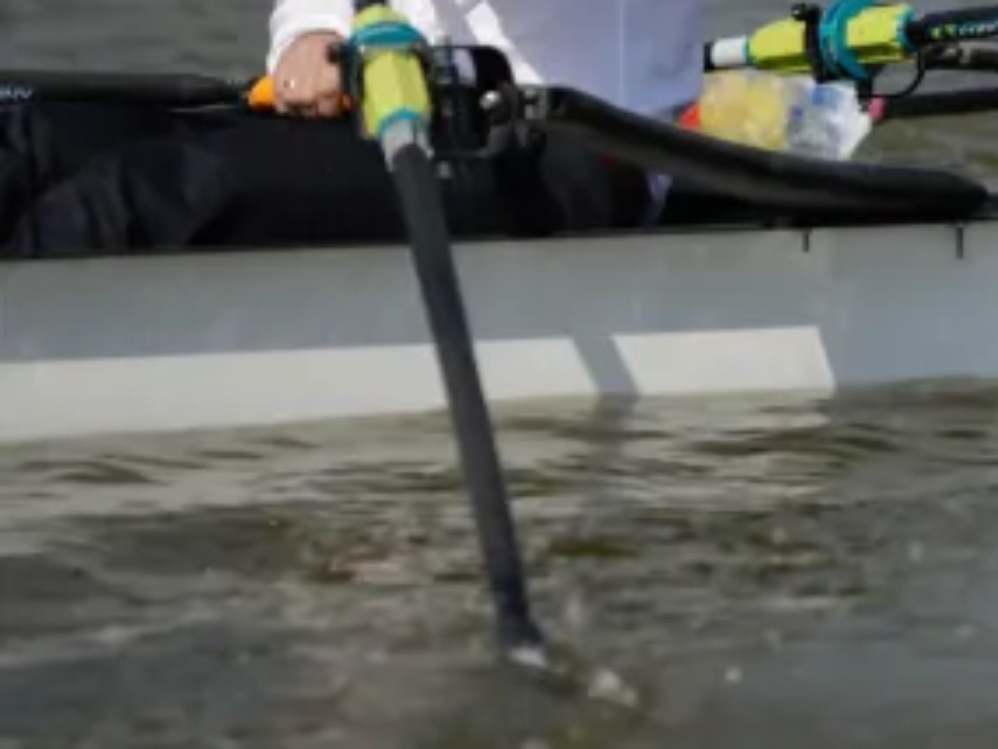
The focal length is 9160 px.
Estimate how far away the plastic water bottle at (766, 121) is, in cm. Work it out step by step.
Endpoints: (697, 98), (872, 128)
Real span: about 36.7 cm
Span in pixels = sqrt((872 - 697)^2 + (128 - 98)^2) = 178 px
Depth = focal length * real span / span in pixels = 9160 * 36.7 / 178 = 1888.6 cm
